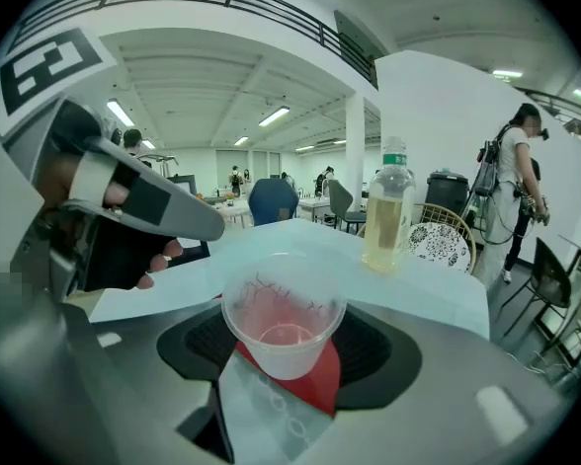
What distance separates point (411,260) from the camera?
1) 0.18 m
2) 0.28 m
2) 0.28 m
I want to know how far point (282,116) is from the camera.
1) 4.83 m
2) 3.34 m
2) 3.34 m
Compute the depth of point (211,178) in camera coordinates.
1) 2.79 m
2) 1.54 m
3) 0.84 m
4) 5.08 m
4) 5.08 m
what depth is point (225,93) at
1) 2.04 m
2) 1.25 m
1) 2.04 m
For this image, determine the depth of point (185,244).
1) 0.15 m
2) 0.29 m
2) 0.29 m
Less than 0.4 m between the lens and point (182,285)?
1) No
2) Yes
2) Yes
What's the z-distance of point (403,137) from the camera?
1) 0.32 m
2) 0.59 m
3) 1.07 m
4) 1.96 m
4) 1.96 m
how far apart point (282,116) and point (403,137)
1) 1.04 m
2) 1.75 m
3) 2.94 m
3) 2.94 m
